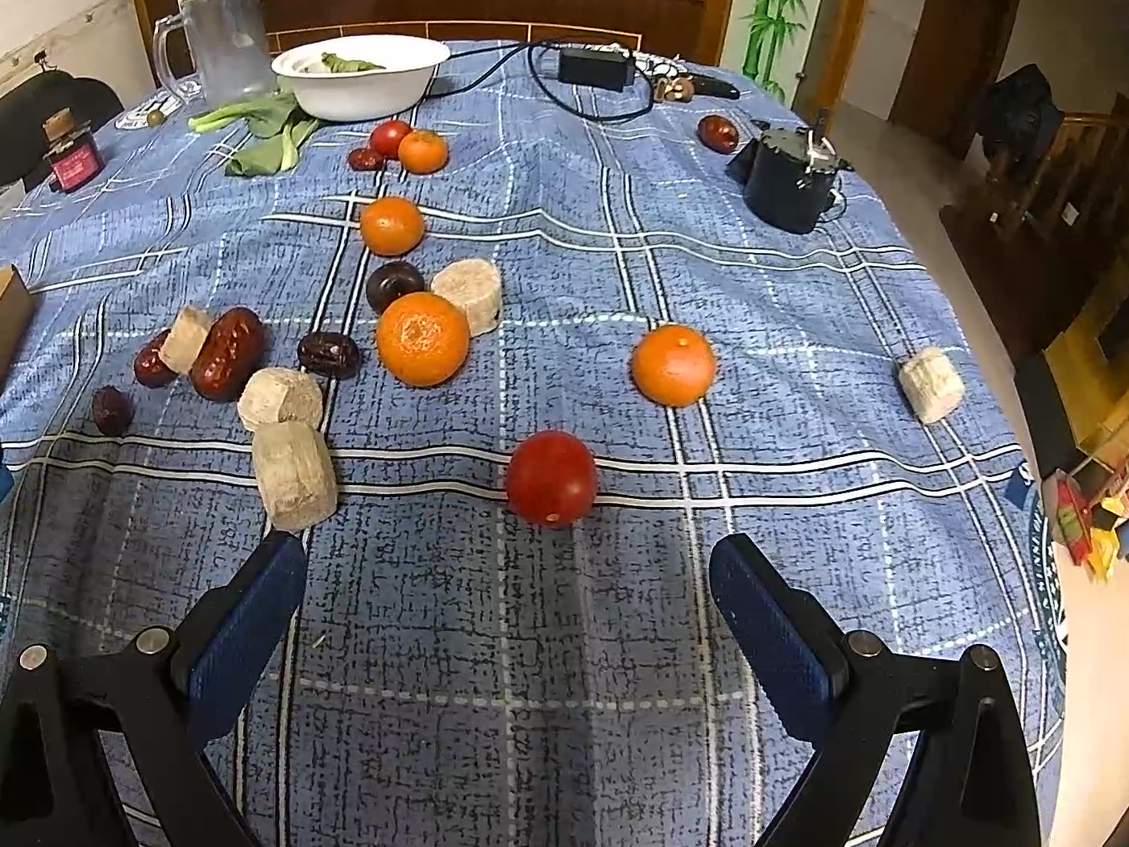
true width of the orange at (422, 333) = 1.5 inches
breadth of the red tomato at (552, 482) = 1.1 inches
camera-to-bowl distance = 12.7 inches
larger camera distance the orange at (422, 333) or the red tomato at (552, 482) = The orange
